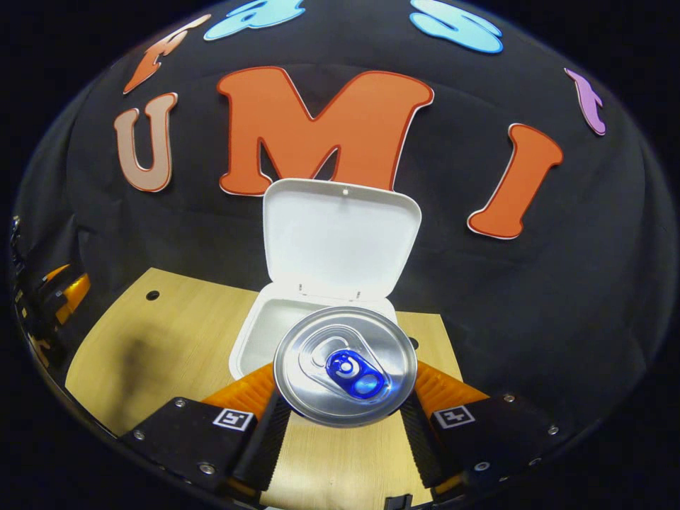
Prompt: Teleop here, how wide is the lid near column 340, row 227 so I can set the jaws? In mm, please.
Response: 190

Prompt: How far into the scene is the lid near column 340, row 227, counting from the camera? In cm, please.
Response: 27.3

